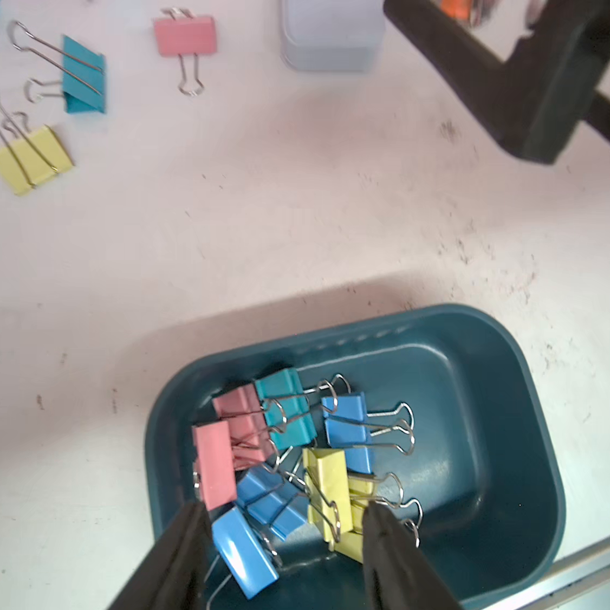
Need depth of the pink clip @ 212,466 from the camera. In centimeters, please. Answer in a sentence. I'd estimate 24.3 centimeters.
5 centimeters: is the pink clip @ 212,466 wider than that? no
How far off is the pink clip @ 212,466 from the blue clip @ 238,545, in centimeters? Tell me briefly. About 4.9 centimeters.
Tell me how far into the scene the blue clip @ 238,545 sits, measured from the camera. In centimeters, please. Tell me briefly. Estimated at 23.5 centimeters.
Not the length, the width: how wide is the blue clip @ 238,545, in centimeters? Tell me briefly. Best guess: 2.5 centimeters.
